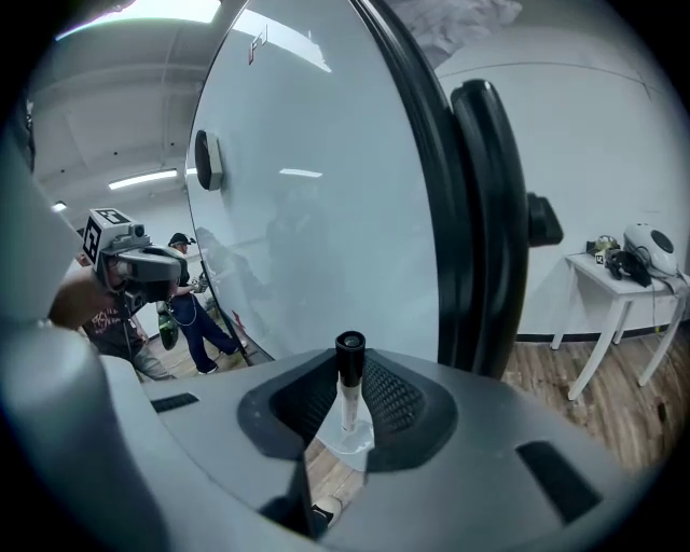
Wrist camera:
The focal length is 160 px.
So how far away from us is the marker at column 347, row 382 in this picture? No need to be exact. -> I'd say 10 centimetres.
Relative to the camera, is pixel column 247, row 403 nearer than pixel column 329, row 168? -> yes
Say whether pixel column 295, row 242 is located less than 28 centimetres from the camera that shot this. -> yes
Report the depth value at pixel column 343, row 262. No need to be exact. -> I'd estimate 12 centimetres.
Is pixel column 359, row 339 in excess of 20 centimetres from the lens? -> no
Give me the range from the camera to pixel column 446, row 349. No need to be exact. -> Somewhere near 8 centimetres.
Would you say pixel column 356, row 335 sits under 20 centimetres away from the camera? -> yes
